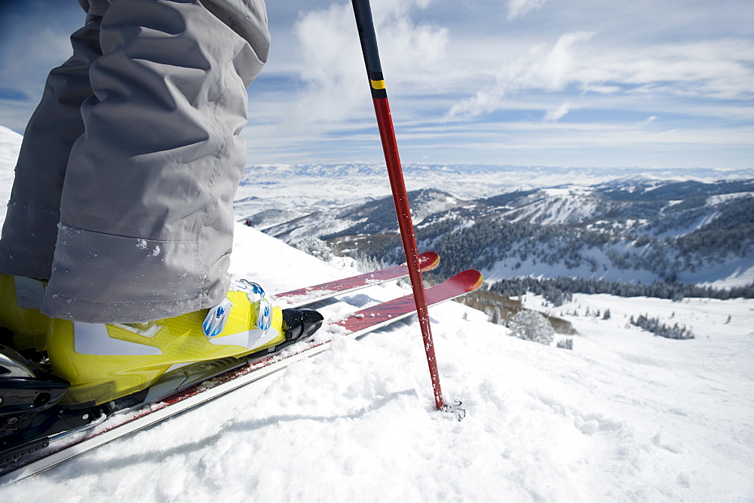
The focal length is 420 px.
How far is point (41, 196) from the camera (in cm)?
46.7
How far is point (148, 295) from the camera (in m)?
0.382
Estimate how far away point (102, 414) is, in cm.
44.9
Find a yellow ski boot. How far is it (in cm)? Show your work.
Position in the image: (167, 344)
Edges: (52, 369), (317, 312)
Span in the image = √((317 - 52)² + (369 - 312)²) = 271 px
Real span ≈ 29.4 cm
Depth = focal length · real span / span in the image = 420 · 29.4 / 271 = 45.6 cm
